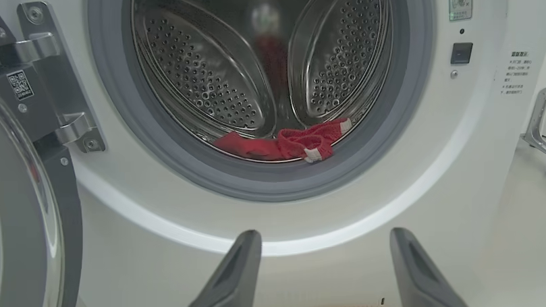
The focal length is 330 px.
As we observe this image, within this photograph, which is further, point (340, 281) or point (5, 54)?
point (340, 281)

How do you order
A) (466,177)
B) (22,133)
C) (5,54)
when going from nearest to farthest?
(22,133) → (5,54) → (466,177)

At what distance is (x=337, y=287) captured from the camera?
1.453ft

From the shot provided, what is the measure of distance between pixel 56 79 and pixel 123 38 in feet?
0.225

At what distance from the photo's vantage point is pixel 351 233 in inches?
15.91

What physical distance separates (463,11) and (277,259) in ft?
1.114

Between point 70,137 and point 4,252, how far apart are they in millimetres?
113

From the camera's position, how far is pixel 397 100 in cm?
33.6

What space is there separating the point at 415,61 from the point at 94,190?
13.64 inches

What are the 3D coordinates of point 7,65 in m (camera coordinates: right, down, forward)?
(-0.188, -0.062, 0.260)

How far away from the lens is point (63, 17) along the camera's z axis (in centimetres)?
30.0

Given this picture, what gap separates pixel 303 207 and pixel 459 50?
9.48 inches

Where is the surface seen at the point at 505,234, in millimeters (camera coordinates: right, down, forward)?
(541, 188, 687)

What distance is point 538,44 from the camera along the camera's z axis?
29.5 centimetres

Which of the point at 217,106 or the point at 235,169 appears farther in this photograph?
the point at 217,106

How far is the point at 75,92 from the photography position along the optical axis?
32.1 cm

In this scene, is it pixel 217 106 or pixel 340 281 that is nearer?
pixel 340 281

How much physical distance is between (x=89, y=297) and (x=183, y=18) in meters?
0.474

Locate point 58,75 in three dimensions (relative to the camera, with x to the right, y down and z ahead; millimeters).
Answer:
(-183, -67, 312)

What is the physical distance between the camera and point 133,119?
0.339 m

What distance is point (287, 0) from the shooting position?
1.892 feet

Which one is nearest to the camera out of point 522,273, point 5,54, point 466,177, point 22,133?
point 22,133

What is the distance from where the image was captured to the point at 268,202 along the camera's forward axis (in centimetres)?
39.6
